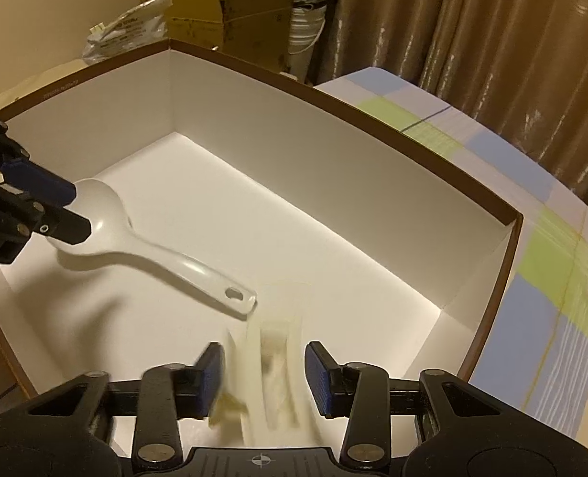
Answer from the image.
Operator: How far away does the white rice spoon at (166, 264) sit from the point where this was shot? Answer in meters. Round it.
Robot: 0.24 m
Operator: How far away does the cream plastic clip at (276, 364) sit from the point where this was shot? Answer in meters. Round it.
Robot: 0.23 m
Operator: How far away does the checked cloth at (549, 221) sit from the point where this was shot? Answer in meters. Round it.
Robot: 0.37 m
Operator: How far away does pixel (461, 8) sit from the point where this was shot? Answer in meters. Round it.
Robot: 1.00 m
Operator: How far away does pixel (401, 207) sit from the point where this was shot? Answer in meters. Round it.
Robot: 0.25 m
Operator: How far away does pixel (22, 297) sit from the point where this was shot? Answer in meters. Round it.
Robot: 0.22 m
